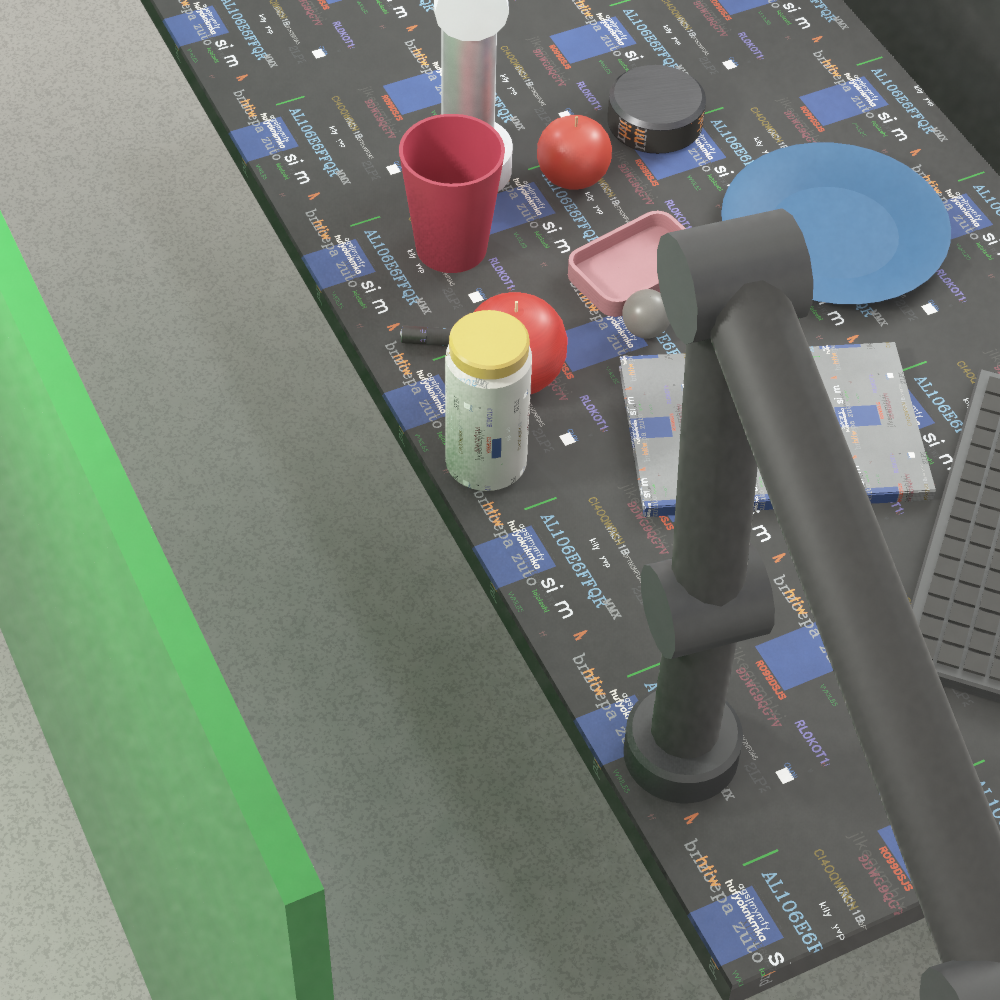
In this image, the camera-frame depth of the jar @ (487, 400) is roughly 5ft.
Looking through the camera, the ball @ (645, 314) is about 6ft away.
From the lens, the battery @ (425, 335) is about 6ft away.
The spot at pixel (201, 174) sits 10ft from the camera.
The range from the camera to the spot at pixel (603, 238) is 6ft.
